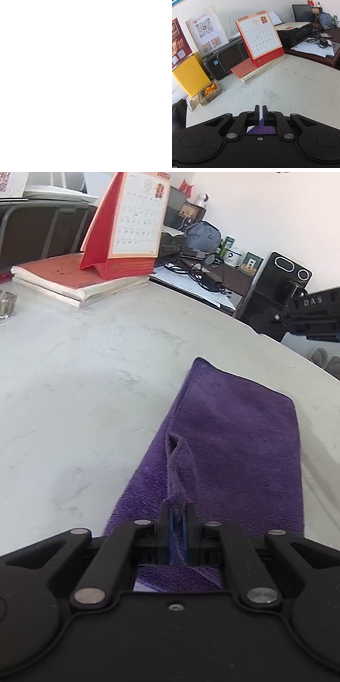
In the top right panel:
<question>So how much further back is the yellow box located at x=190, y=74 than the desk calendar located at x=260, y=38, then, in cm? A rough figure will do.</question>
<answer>9 cm</answer>
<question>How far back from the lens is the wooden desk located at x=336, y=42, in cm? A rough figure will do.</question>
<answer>51 cm</answer>
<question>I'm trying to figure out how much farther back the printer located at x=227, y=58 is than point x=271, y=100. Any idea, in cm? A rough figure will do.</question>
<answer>21 cm</answer>
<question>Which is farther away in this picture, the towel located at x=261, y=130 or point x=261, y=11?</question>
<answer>point x=261, y=11</answer>
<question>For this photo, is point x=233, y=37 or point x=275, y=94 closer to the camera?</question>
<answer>point x=275, y=94</answer>
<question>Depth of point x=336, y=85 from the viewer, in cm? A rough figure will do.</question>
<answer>25 cm</answer>
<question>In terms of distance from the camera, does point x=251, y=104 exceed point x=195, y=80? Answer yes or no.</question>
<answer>no</answer>
